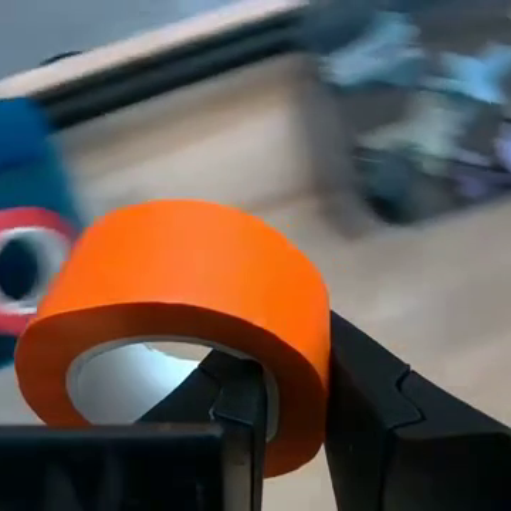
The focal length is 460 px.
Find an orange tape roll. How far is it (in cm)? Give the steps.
Pixel: (182, 274)
Opposite edges: (47, 295), (328, 360)
Span in pixels = sqrt((328 - 47)**2 + (360 - 295)**2) = 288 px
True span ~ 5.0 cm
Depth = focal length * true span / span in pixels = 460 * 5.0 / 288 = 8.0 cm
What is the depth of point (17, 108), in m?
0.23
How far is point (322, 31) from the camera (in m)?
0.29
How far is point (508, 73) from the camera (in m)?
0.29
